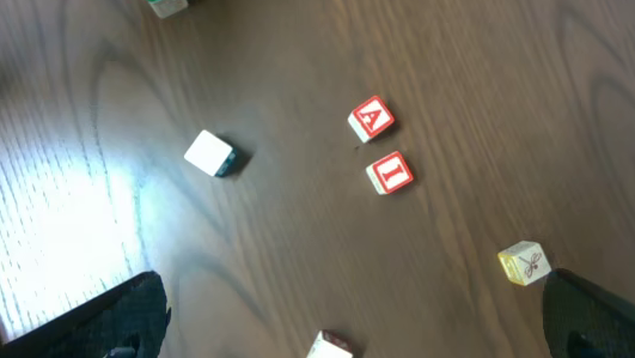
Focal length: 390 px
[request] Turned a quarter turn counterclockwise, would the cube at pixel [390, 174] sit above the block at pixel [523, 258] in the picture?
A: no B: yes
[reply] A
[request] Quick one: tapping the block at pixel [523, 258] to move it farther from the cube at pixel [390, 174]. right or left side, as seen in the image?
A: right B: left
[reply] B
